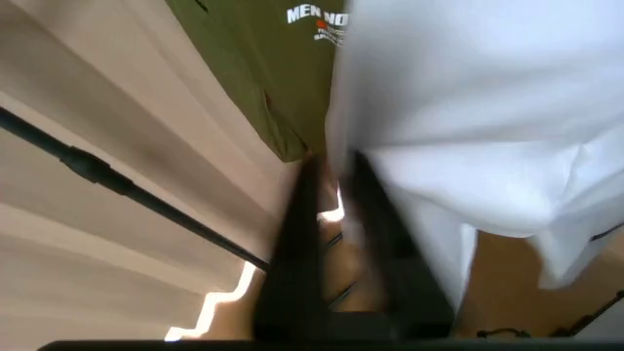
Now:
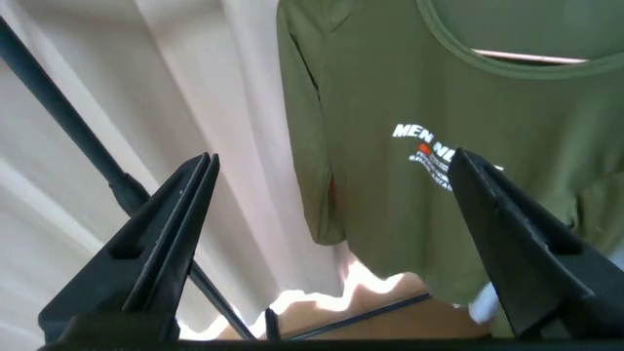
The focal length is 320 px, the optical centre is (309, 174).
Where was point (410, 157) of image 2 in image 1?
[315, 37]
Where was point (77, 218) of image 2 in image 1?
[61, 219]
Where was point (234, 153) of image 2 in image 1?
[172, 108]
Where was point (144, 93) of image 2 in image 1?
[55, 78]
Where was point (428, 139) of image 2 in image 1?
[318, 13]
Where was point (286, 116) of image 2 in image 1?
[195, 49]
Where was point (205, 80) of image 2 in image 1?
[107, 46]
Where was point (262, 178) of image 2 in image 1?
[210, 123]
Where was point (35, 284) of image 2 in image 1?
[62, 296]
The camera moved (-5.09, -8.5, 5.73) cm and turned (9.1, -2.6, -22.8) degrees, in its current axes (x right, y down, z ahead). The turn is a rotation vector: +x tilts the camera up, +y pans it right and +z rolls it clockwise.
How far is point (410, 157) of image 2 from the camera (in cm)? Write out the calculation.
Same point in image 1: (315, 37)
Lens distortion: small
Without the rotation = (315, 37) rotated by (-9.1, 2.6, 22.8) degrees = (369, 107)
Parallax in y = 107 - 157 = -50 px
Pixels from centre = 107 - 174 = -67 px
Depth = (focal length × move down - pixels from centre × move ahead) / parallax = (320 × (-8.5) - (-67) × 5.73) / (-50) = (-2720 - (-383.91)) / (-50) = -2336.09 / (-50) = 46.7 cm
